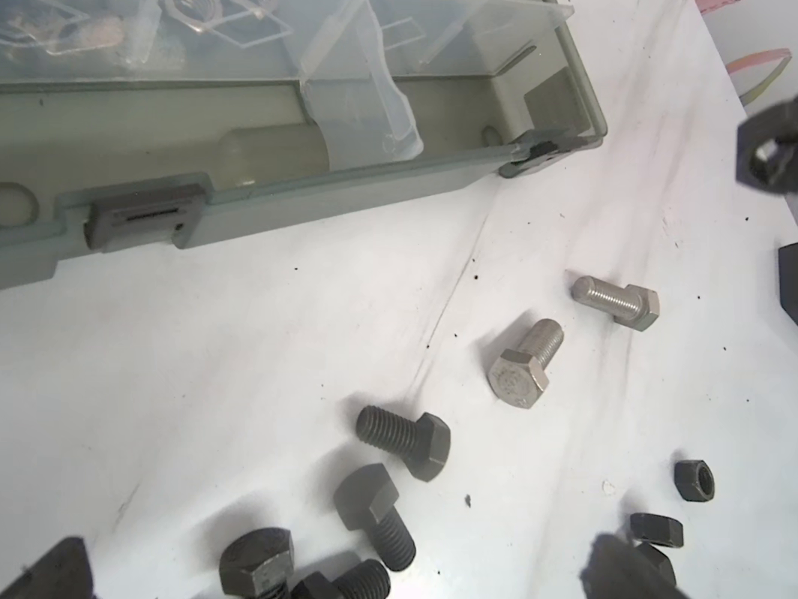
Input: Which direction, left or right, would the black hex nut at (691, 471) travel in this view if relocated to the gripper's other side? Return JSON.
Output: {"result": "left"}
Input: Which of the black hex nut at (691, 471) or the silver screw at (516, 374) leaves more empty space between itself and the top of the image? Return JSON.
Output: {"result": "the black hex nut"}
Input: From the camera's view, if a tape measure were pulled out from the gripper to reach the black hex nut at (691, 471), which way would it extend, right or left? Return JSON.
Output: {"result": "right"}
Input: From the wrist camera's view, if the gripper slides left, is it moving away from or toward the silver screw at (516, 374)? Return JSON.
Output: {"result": "away from"}
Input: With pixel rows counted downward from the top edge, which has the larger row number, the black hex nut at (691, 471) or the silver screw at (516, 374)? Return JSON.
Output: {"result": "the black hex nut"}
